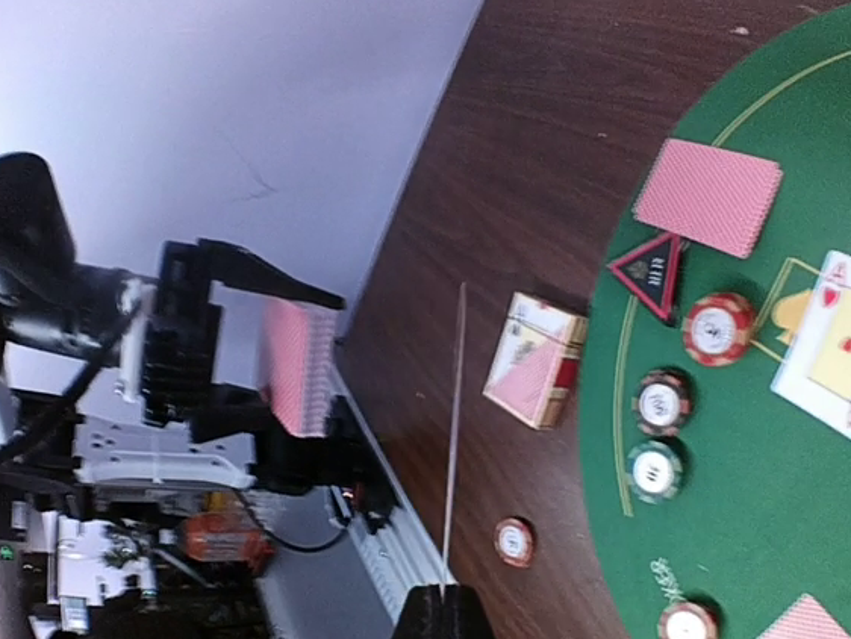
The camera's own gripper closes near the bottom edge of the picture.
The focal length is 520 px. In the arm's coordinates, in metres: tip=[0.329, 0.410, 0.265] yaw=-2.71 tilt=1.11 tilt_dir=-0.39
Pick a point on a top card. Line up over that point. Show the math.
Top card: pixel (841, 368)
Spot straight below the gripper: (797, 502)
Error right in the picture ≈ 0.037 m
Error up in the picture ≈ 0.068 m
Picture right, in the arm's axes = (cos(yaw), sin(yaw)) = (cos(-2.71), sin(-2.71)) = (-0.908, -0.418)
Picture up, in the arm's axes = (-sin(yaw), cos(yaw)) = (0.418, -0.908)
Move = error right × picture right + error up × picture up = 0.037 × (-0.908, -0.418) + 0.068 × (0.418, -0.908) = (-0.005, -0.077) m
Goal = tip + move = (0.329, 0.410) + (-0.005, -0.077) = (0.324, 0.333) m
Distance to move = √((-0.005)² + (-0.077)²) = 0.077 m
Lined up to begin with (within 0.02 m)? 0.077 ≥ 0.02, so no
